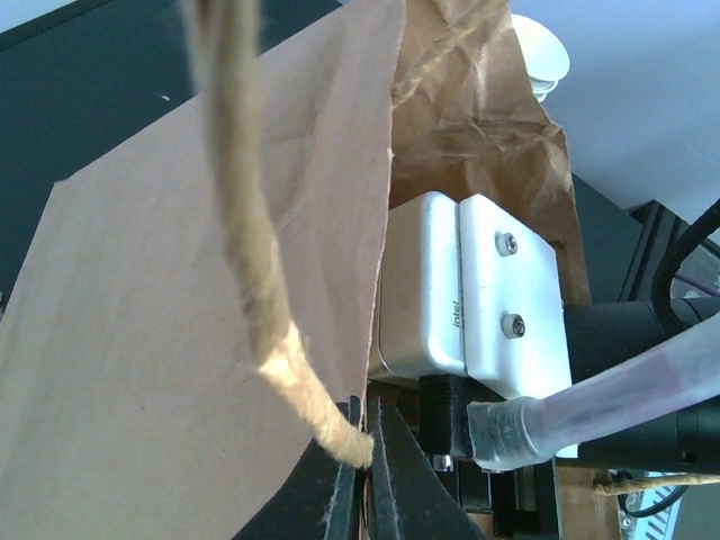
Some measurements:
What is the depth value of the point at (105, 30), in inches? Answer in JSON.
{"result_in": 19.3}

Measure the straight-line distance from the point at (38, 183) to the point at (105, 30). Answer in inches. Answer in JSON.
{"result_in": 8.3}

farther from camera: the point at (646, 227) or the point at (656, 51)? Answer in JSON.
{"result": "point at (646, 227)"}

